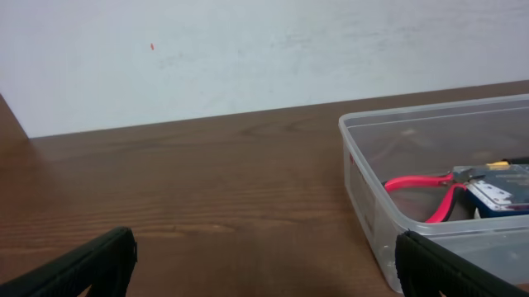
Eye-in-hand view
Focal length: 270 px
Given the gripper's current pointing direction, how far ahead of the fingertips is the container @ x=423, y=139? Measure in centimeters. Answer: 24.3 centimeters.
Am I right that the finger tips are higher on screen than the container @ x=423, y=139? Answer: Nope.
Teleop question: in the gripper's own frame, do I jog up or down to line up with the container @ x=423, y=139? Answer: Down.
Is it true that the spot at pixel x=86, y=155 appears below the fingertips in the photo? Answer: Nope.
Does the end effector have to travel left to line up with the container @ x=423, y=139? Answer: Nope.
